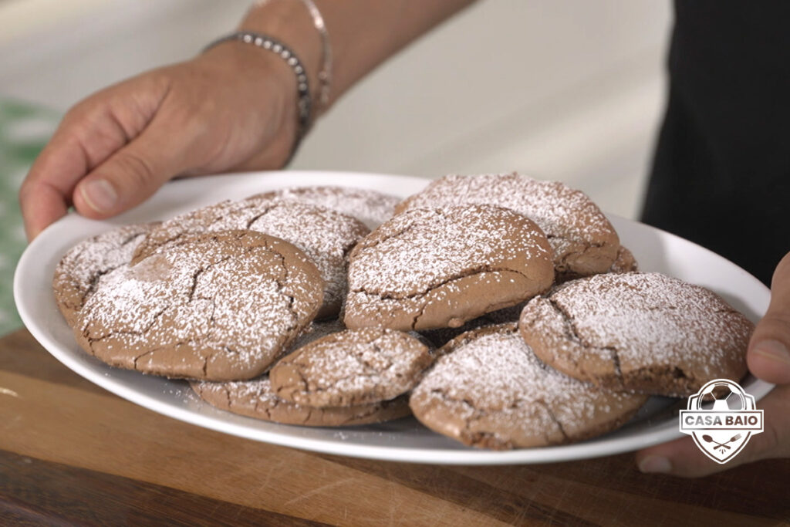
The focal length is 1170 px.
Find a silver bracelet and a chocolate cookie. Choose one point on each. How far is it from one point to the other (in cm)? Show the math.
Silver bracelet: at (296, 69), depth ≈ 67.5 cm
Chocolate cookie: at (202, 306), depth ≈ 44.4 cm
Difference in the image plane ≈ 13.0 cm
Depth difference = 67.5 - 44.4 = 23.1 cm
Distance = √(difference in the image plane² + depth difference²) = √(13.0² + 23.1²) = 26.5 cm
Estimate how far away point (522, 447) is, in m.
0.388
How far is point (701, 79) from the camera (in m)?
0.623
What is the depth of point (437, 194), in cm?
51.8
